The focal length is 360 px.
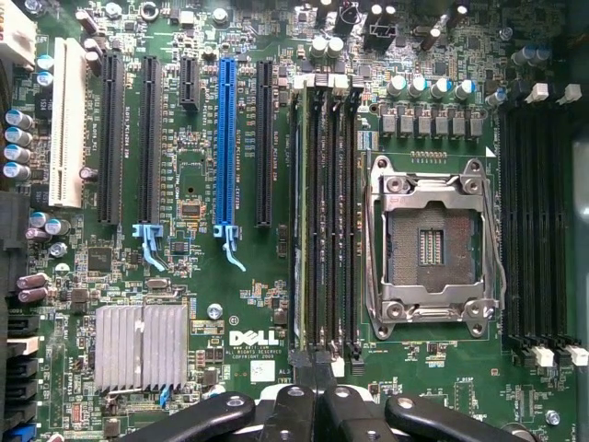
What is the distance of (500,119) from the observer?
21.8 centimetres

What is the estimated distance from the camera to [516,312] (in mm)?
211

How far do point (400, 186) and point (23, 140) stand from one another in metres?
0.207

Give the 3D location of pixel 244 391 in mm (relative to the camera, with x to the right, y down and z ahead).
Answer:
(-27, 92, 200)

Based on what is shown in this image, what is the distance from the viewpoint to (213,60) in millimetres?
206

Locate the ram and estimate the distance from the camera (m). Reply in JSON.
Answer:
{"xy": [301, 221], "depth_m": 0.201}

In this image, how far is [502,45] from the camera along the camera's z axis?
22.2 centimetres

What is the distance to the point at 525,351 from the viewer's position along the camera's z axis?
0.202 metres

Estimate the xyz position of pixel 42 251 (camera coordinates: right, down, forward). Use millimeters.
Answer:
(-135, 14, 194)

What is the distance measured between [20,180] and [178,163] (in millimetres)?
83

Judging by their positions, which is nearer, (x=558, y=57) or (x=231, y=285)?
(x=231, y=285)

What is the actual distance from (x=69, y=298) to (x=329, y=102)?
0.585 feet

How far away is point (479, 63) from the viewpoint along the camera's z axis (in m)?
0.220

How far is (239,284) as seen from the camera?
20.2 centimetres

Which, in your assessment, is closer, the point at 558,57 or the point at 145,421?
the point at 145,421

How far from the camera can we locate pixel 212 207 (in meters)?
0.203

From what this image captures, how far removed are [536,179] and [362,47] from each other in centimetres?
13.2
